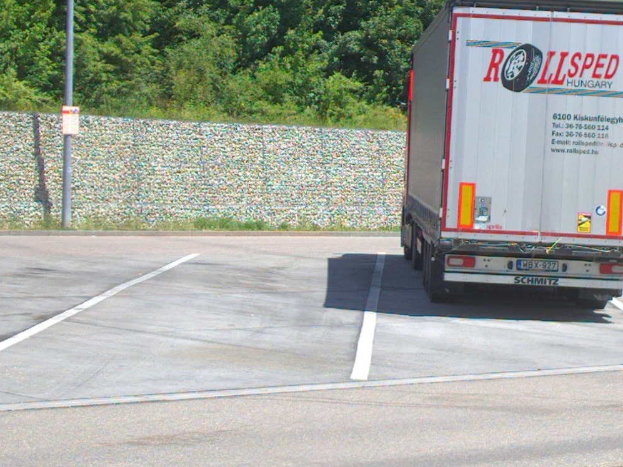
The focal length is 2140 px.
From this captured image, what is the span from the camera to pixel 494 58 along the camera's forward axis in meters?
26.5

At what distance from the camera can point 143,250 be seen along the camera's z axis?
132ft

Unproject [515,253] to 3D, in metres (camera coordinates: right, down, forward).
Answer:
(2.68, 0.25, 27.97)

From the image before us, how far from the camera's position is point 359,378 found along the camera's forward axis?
62.5ft

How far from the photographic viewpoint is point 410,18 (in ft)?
194

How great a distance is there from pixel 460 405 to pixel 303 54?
136ft

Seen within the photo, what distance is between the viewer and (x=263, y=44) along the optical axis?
186ft

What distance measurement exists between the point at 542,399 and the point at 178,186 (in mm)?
34316

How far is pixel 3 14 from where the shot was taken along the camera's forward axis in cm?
5215

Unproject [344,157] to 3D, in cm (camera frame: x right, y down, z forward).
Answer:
(85, -192, 5473)

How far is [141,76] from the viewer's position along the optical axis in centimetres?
5378

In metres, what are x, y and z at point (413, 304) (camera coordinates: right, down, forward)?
(1.36, 0.94, 28.52)

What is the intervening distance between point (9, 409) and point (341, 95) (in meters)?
42.0

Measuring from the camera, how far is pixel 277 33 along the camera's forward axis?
5682cm

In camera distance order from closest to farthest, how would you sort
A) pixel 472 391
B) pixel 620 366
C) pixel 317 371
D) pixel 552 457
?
pixel 552 457 → pixel 472 391 → pixel 317 371 → pixel 620 366

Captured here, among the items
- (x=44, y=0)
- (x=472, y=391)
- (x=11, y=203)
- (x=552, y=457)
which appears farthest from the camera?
(x=44, y=0)

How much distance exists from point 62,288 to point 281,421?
13963 millimetres

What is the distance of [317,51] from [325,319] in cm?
3248

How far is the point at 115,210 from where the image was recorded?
49.6 m

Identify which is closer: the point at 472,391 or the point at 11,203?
the point at 472,391

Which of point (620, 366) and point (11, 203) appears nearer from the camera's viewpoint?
point (620, 366)

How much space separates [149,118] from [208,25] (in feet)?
16.4

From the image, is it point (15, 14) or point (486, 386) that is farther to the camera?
point (15, 14)
